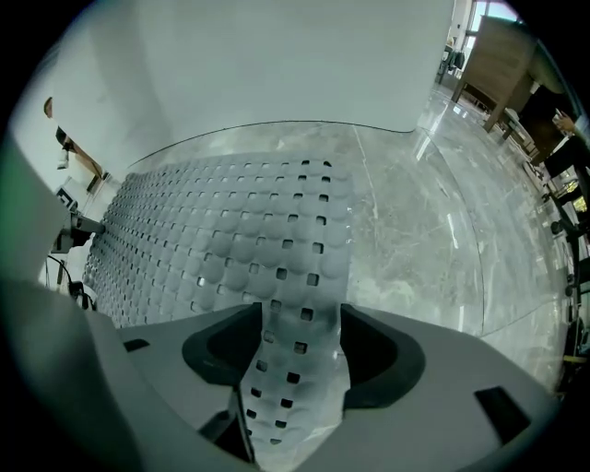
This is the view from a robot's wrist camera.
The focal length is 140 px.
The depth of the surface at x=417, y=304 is 101 mm.
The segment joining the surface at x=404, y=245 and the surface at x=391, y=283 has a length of 43 mm.
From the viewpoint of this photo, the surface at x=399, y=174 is 155 mm away.
